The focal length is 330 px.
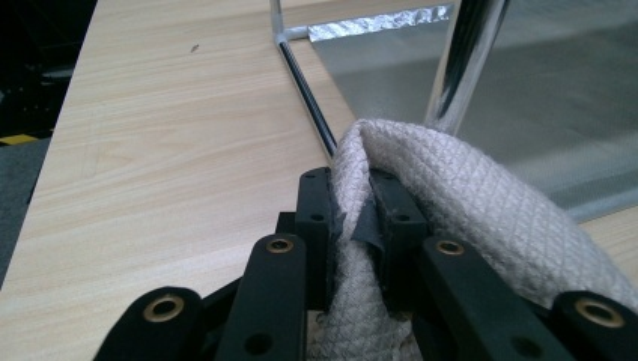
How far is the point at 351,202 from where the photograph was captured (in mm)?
98

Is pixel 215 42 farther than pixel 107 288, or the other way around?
pixel 215 42

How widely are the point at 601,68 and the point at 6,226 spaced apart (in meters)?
1.29

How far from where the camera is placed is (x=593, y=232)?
17.9 centimetres

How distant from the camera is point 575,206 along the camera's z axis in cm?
19.0

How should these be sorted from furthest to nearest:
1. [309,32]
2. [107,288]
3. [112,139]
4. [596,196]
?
[309,32], [112,139], [596,196], [107,288]

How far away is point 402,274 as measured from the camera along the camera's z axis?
82 mm

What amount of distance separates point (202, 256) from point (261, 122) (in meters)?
0.11

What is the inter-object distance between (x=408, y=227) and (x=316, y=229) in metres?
0.02

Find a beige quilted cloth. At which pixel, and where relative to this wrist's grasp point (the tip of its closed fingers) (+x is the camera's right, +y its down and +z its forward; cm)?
[452, 203], offset (2.9, -0.1, -2.0)

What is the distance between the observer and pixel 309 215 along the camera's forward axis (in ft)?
0.27

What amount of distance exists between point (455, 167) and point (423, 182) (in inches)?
0.41

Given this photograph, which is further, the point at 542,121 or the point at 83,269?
the point at 542,121

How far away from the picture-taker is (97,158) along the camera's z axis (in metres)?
0.23

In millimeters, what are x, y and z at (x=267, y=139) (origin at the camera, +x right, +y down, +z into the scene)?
(-37, -30, 234)

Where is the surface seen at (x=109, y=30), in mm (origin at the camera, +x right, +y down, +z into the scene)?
(-229, -164, 353)

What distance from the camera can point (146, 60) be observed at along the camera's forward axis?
0.31 metres

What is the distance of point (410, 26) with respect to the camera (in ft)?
1.12
